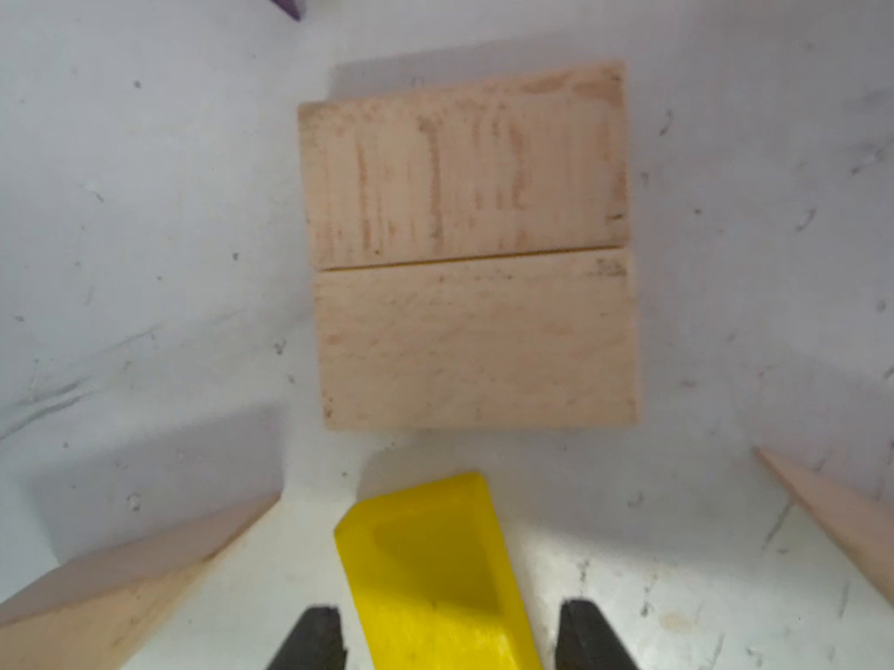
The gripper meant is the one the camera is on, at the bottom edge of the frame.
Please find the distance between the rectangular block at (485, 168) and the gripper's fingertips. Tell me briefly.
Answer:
Roughly 7.4 cm.
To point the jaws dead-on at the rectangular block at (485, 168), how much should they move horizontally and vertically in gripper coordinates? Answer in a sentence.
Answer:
The gripper should go 0.6 cm to the right and 6.1 cm up.
